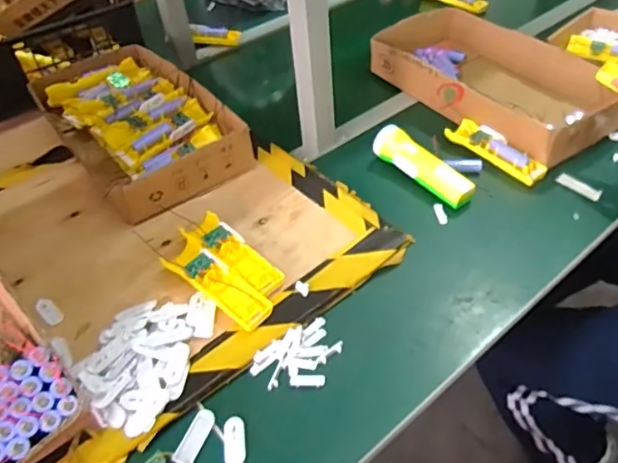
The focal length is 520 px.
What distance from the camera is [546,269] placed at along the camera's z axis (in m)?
0.651

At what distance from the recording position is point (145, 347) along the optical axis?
1.905 feet

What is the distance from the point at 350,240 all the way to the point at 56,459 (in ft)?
1.356

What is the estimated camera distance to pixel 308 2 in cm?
68.1

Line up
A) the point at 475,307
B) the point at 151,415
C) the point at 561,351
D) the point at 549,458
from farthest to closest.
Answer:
the point at 549,458
the point at 561,351
the point at 475,307
the point at 151,415

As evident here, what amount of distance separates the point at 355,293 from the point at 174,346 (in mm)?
224

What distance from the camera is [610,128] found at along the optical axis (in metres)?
0.821

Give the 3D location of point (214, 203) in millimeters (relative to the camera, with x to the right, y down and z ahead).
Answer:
(-137, -41, 760)

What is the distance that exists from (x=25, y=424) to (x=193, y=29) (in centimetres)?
88.4

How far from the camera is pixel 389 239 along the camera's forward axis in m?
0.694

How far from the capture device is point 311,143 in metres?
0.830

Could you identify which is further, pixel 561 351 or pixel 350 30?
pixel 350 30

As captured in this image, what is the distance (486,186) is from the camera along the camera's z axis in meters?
0.769

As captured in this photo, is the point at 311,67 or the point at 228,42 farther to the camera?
the point at 228,42

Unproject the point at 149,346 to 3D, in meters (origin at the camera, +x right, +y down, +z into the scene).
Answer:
(-0.177, 0.128, 0.582)

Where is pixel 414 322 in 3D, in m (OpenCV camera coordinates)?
(0.125, 0.108, 0.616)

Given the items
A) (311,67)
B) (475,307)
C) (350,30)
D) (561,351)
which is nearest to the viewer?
(475,307)

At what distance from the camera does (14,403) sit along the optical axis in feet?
1.550

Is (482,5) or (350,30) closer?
(482,5)

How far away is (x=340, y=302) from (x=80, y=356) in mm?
311

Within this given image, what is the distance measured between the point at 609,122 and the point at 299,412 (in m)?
0.660

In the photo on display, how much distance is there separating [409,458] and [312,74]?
35.21 inches

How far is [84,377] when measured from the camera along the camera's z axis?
55.6cm
